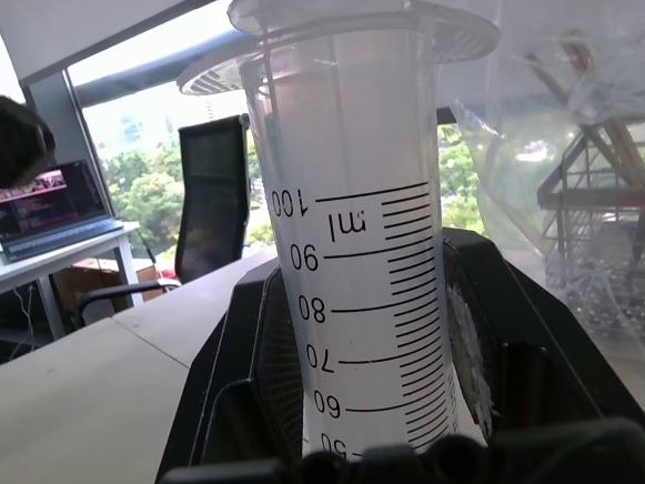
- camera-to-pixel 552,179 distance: 26.2cm
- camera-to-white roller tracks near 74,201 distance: no white roller tracks in view
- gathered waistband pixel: not in the image
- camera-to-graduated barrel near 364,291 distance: 8.3cm
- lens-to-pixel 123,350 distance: 47.9cm
